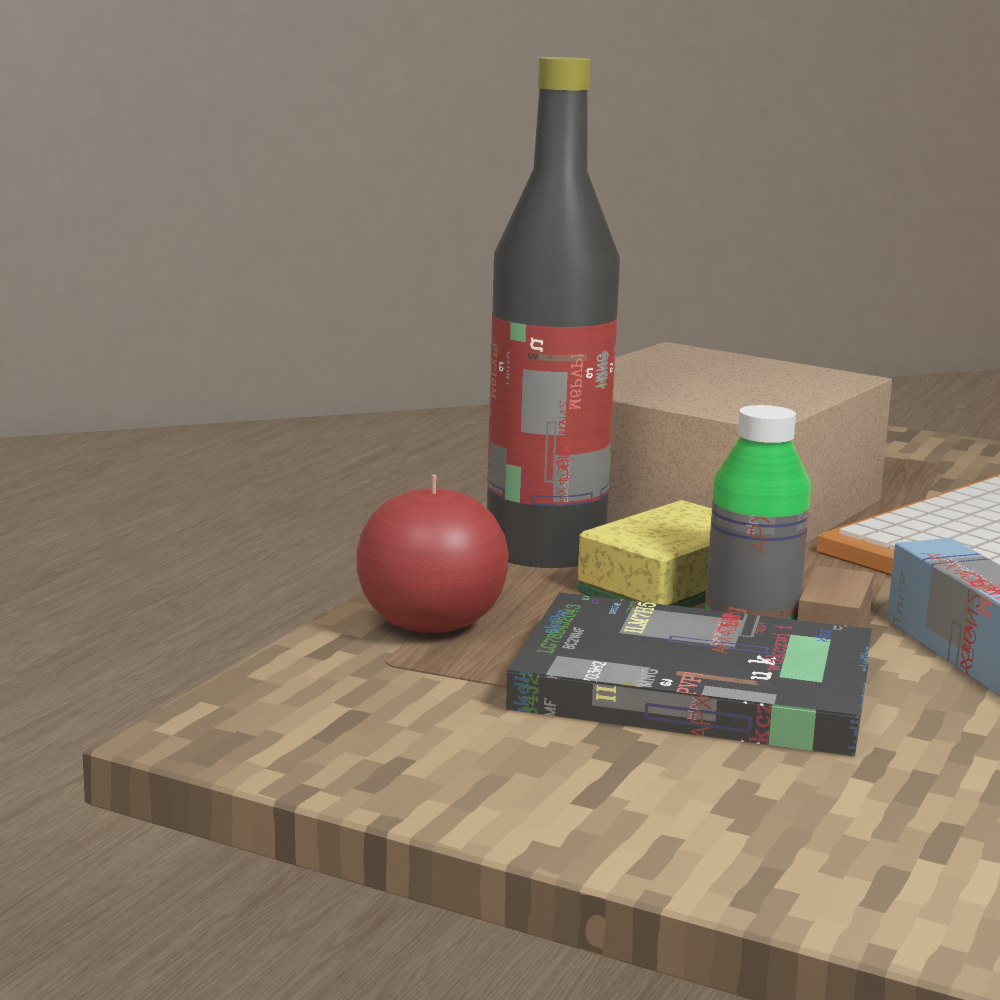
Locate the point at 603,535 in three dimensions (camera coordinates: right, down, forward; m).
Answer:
(0.060, 0.021, 0.999)

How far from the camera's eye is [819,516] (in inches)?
44.18

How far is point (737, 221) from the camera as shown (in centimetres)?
479.1

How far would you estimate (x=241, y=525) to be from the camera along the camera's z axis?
3.613 metres

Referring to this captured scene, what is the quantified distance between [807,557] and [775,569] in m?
0.166

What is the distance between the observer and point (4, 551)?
341.4 centimetres

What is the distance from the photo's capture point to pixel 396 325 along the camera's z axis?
4.506 meters

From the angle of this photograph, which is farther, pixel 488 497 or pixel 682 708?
pixel 488 497

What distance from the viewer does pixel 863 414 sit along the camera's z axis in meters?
1.152

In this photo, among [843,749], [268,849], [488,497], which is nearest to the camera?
[268,849]

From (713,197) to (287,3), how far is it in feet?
4.261

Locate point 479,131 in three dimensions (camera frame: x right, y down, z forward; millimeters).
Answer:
(-53, -950, 4437)

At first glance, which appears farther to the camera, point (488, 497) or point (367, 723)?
point (488, 497)

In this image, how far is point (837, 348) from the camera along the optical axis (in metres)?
5.035

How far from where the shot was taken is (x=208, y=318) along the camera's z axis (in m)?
4.314

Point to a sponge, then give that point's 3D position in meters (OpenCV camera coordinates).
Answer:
(649, 556), at (0.084, 0.032, 0.971)

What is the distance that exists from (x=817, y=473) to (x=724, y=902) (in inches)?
18.58

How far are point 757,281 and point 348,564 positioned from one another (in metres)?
1.943
